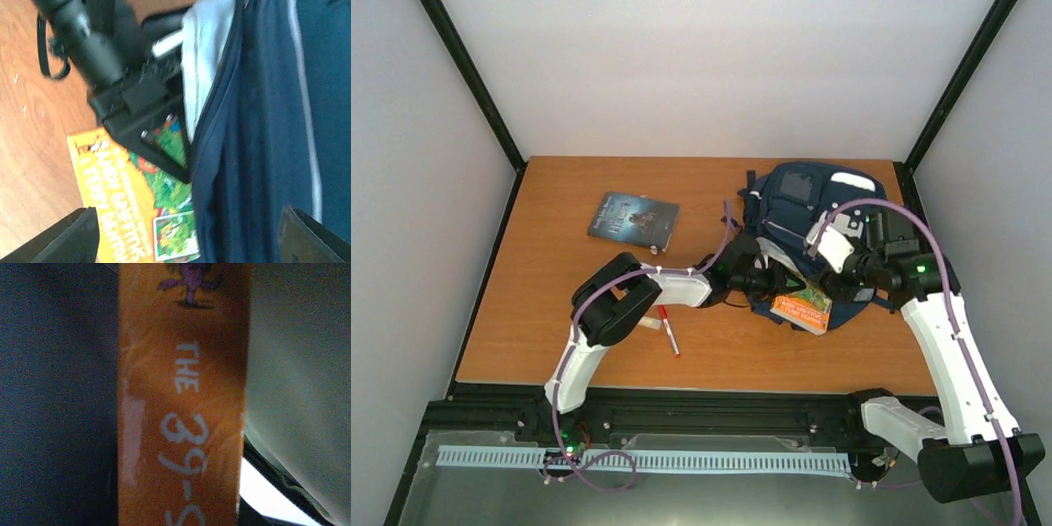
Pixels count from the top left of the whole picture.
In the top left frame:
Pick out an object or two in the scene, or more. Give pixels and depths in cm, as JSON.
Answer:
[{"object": "orange book", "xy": [135, 218], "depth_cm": 22.7}]

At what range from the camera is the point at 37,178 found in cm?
30.0

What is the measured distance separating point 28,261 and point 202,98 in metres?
0.127

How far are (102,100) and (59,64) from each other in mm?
181

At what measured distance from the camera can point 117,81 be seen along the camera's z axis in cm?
18.8

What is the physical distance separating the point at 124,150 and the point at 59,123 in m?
0.131

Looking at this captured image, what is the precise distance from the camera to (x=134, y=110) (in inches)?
6.97

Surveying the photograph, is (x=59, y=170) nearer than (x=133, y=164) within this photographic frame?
No

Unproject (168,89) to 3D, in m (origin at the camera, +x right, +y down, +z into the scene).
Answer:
(-0.004, -0.028, 0.186)

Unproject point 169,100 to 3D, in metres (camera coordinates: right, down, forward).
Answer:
(-0.004, -0.021, 0.193)

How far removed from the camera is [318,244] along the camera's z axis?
0.231 ft

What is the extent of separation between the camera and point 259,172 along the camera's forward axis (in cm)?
17.9

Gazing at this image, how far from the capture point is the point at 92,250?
9.9cm

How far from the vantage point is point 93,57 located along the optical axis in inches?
7.32

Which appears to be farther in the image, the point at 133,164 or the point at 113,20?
the point at 133,164

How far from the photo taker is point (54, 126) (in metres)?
0.311

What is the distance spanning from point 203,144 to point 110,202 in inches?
3.79

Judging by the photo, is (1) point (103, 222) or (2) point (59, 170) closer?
(1) point (103, 222)
